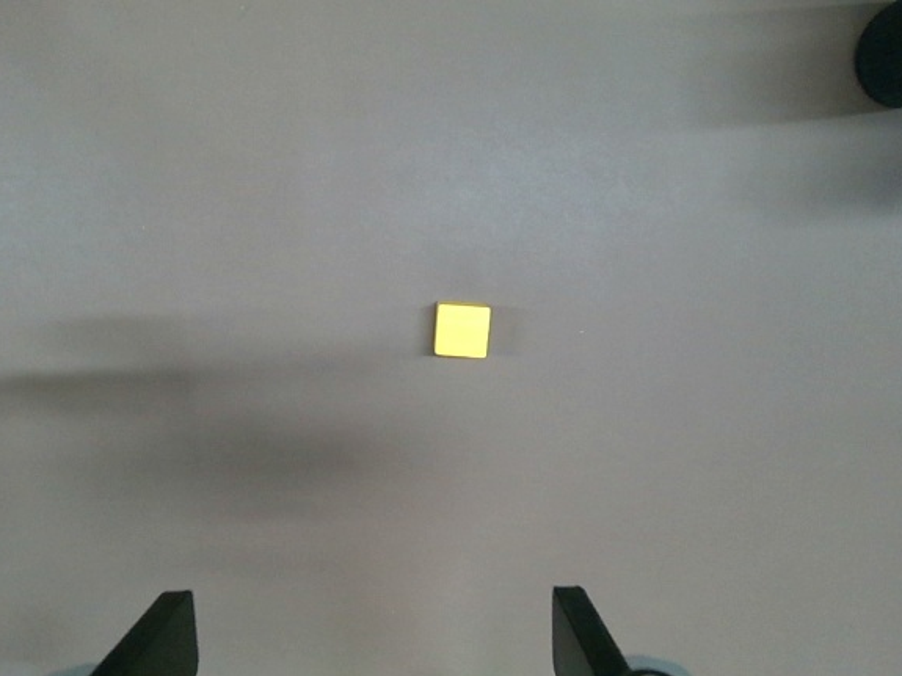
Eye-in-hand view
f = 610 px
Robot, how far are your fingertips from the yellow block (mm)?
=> 436
